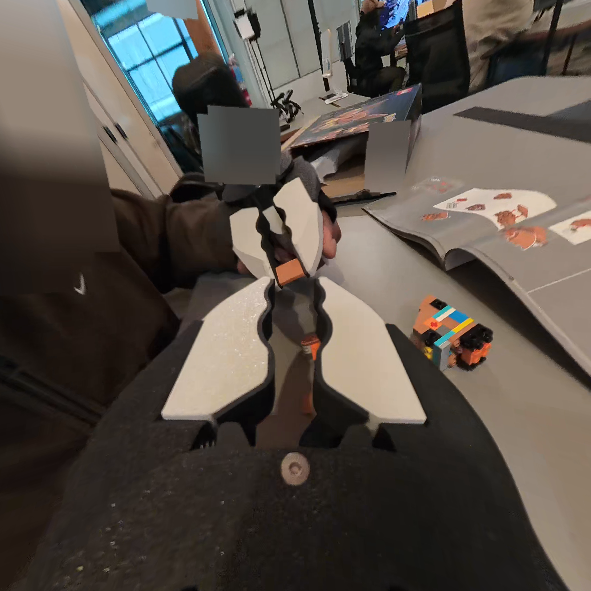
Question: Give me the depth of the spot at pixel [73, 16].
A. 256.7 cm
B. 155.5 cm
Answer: A.

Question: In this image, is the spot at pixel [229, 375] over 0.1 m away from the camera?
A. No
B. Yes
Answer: A.

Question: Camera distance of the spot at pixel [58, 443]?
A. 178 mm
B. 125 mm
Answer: A.

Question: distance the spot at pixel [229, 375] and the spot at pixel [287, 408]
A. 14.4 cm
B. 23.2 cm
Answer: A.

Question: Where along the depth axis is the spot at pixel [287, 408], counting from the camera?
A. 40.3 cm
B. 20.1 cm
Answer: B.

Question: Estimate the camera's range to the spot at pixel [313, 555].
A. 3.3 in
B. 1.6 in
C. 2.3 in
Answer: B.

